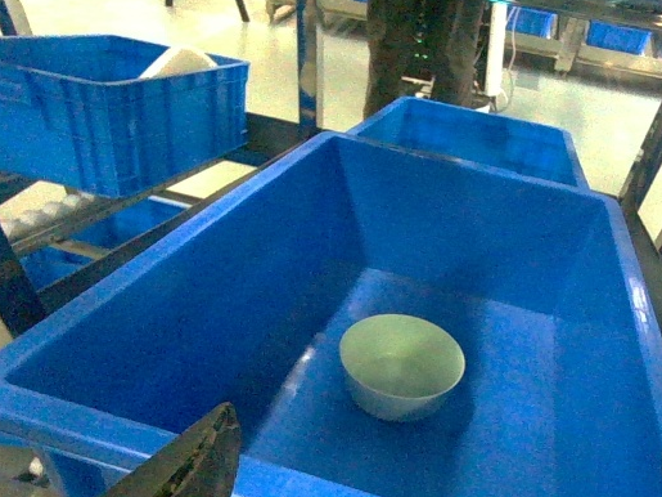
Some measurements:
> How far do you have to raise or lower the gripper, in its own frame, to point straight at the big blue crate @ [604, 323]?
Down: 17.1 centimetres.
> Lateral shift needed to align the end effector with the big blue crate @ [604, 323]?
Right: 16.1 centimetres.
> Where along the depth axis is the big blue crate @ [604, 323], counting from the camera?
Around 45.8 centimetres.
